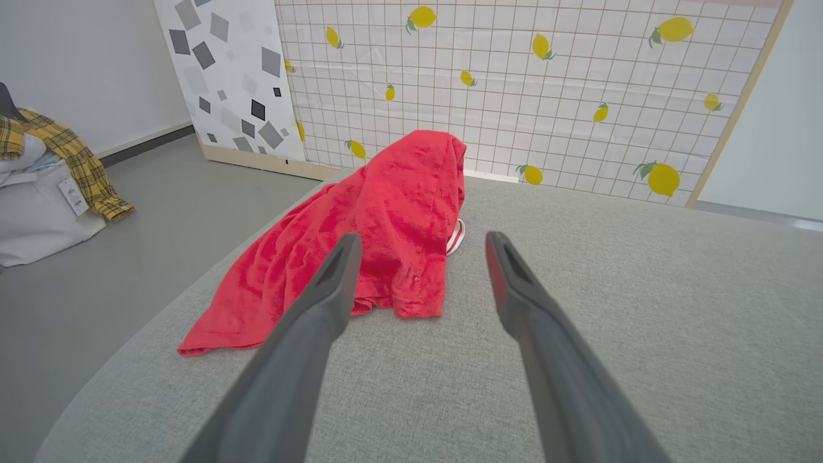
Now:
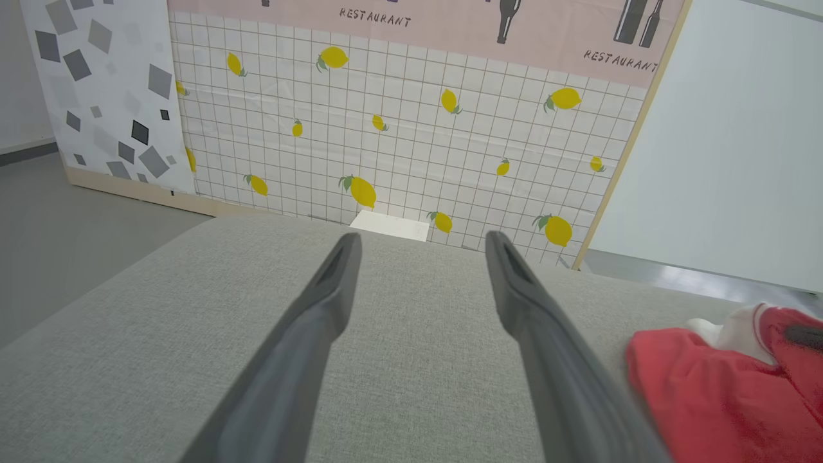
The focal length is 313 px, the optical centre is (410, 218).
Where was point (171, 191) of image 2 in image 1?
[285, 160]
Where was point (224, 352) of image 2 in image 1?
hidden
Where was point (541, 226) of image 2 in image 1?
[644, 175]
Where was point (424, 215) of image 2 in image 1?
[513, 169]
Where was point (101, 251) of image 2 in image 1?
[239, 210]
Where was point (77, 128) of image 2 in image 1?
[208, 111]
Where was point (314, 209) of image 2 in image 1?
hidden
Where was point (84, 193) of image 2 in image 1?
[217, 166]
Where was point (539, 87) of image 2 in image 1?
[643, 20]
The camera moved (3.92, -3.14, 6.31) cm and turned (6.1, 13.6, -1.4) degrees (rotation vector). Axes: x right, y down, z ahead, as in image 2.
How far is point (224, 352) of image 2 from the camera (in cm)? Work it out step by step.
In image 1: hidden, so can't triangulate
Depth by eye ≈ 24.0 cm
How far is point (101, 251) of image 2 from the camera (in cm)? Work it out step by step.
In image 1: (239, 210)
Lens distortion: too large to triangulate
Depth by eye ≈ 85.8 cm
